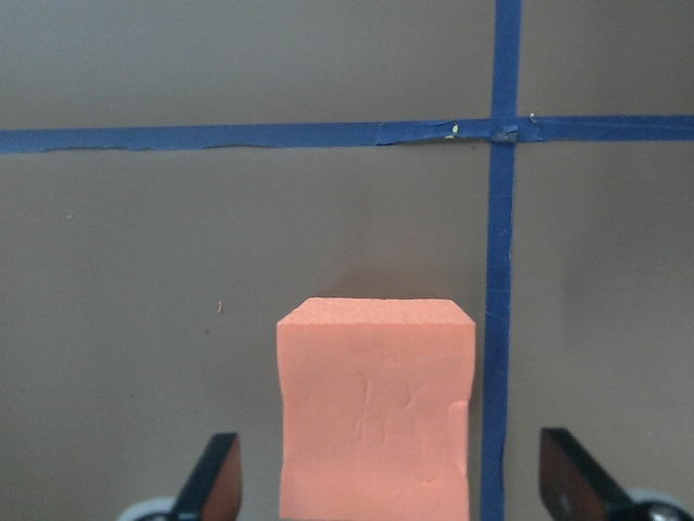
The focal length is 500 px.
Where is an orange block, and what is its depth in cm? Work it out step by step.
Location: (376, 371)
Edges: (283, 409), (466, 409)
Size in pixels = 466 - 283 = 183 px
True size ≈ 5.5 cm
Depth = focal length · true size / size in pixels = 500 · 5.5 / 183 = 15.0 cm
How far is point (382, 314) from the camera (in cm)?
16.9
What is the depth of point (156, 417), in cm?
22.1
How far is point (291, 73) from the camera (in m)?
0.207
